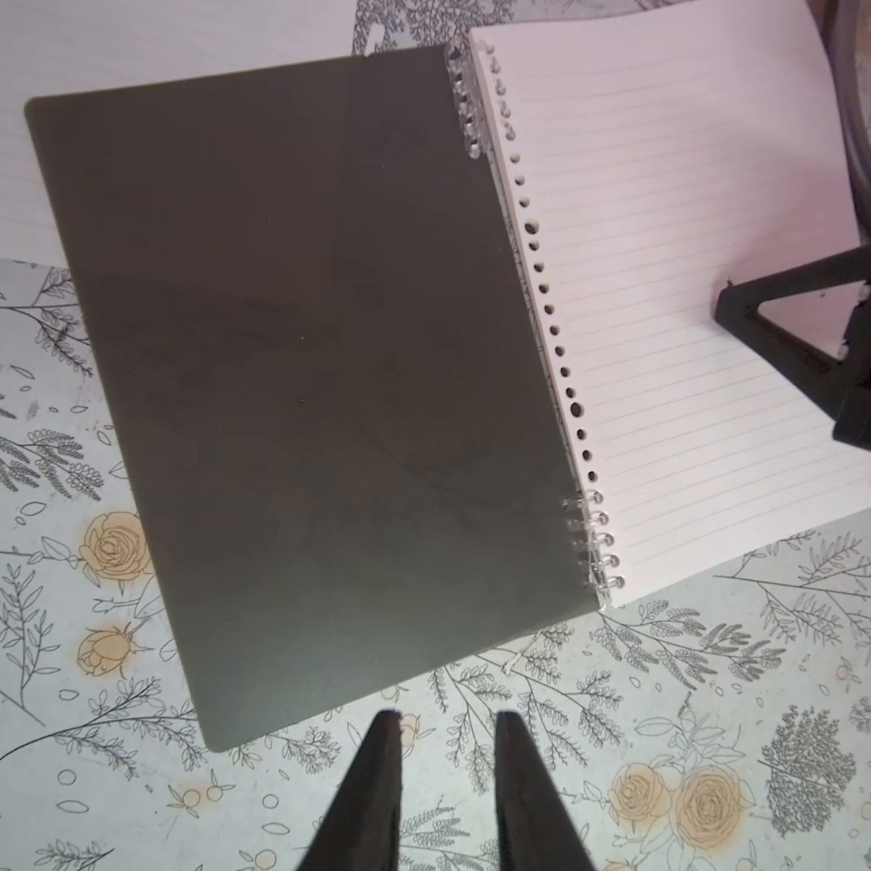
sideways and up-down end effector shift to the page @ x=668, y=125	right 0.105m and up 0.115m
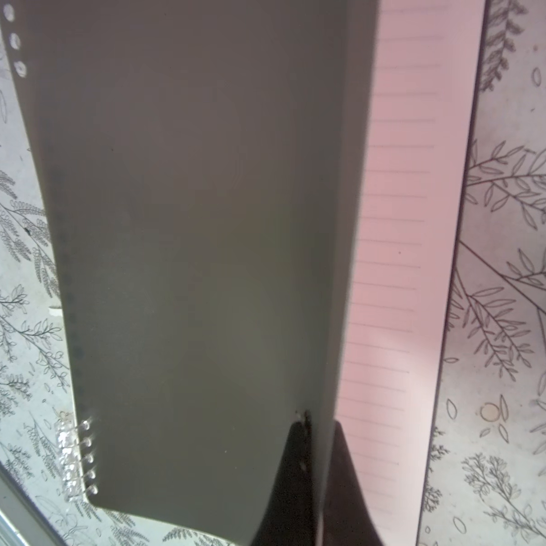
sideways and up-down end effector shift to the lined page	right 0.034m and up 0.102m
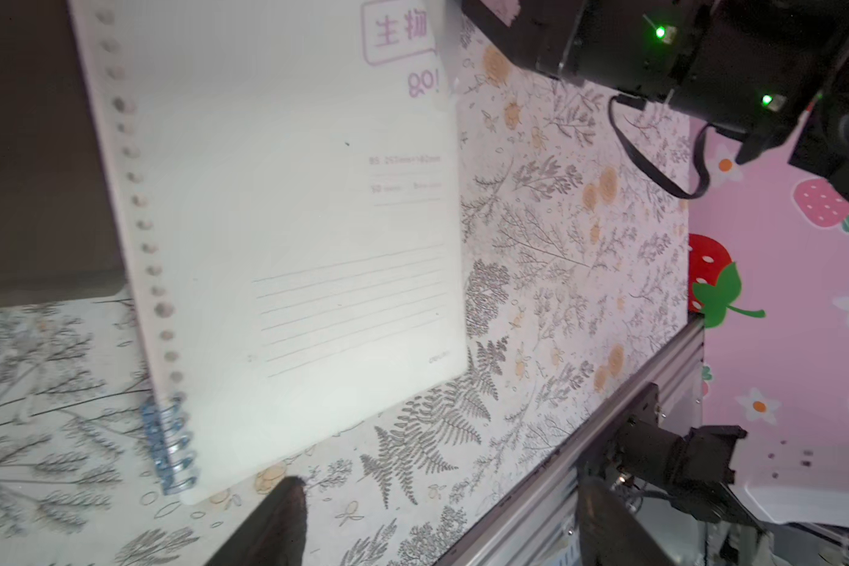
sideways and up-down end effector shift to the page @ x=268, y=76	left 0.093m and up 0.072m
